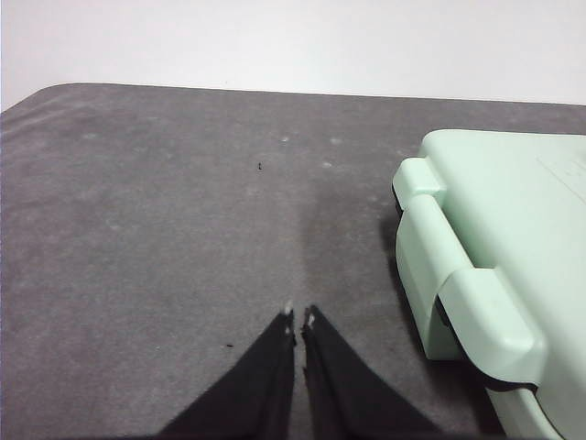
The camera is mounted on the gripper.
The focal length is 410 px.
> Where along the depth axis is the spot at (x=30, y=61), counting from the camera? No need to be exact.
Approx. 65 centimetres.
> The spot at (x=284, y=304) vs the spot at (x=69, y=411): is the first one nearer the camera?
No.
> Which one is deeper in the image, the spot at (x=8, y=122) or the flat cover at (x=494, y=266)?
The spot at (x=8, y=122).
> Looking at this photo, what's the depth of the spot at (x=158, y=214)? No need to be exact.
Approx. 37 centimetres.
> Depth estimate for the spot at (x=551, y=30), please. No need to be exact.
Approx. 65 centimetres.
